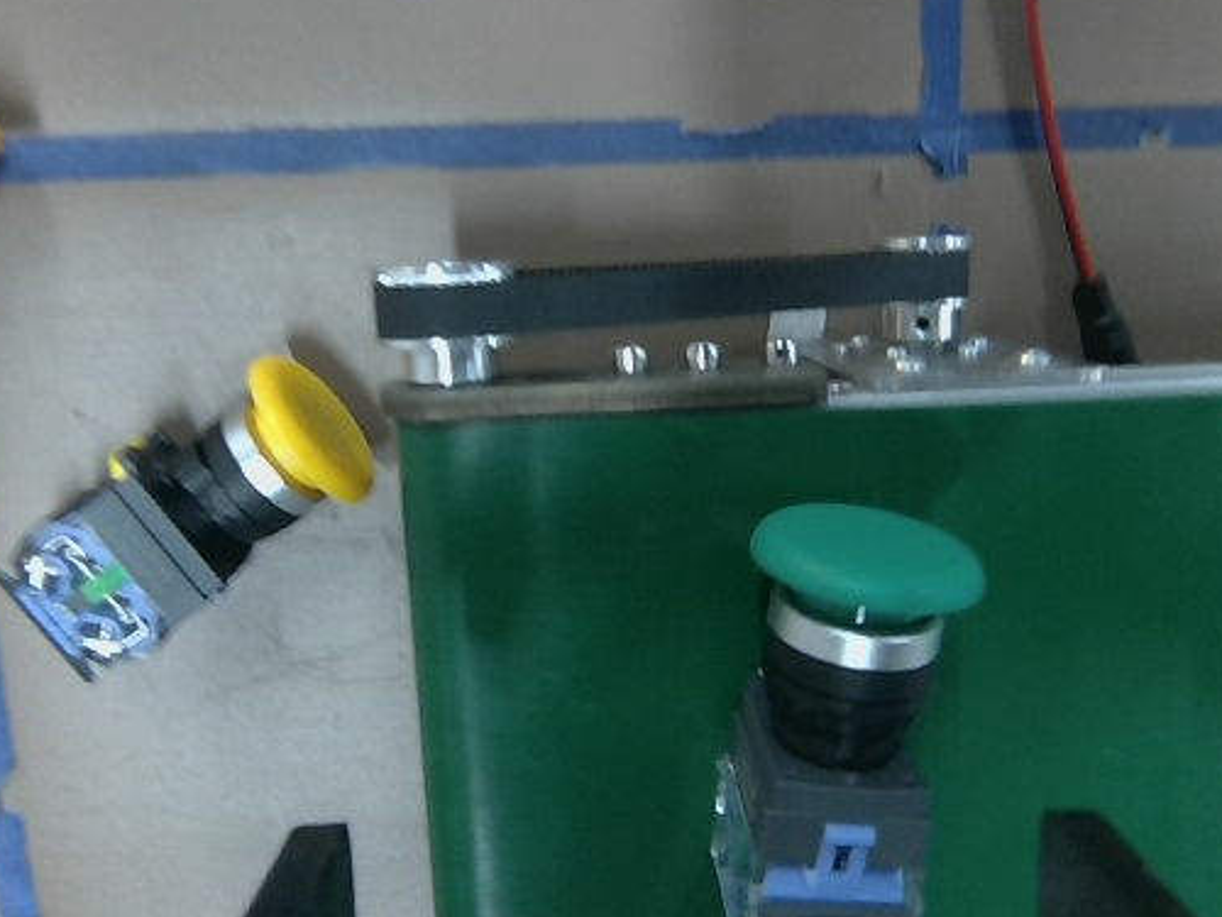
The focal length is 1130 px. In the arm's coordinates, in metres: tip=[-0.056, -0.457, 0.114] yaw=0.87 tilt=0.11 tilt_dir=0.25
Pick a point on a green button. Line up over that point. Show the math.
Green button: at (844, 556)
Where the gripper would land: (639, 688)
Error right in the picture: about 0.033 m
Error up in the picture: about 0.031 m
Picture right, in the arm's axes = (cos(yaw), sin(yaw)) = (cos(0.87), sin(0.87)) = (0.645, 0.764)
Picture up, in the arm's axes = (-sin(yaw), cos(yaw)) = (-0.764, 0.645)
Move = error right * picture right + error up * picture up = 0.033 * (0.645, 0.764) + 0.031 * (-0.764, 0.645) = (-0.002, 0.045) m
New position = tip + move = (-0.056, -0.457) + (-0.002, 0.045) = (-0.058, -0.412) m
Distance to move = sqrt((-0.002)^2 + 0.045^2) = 0.045 m
Already lined up (within 0.02 m)? 0.045 >= 0.02, so no
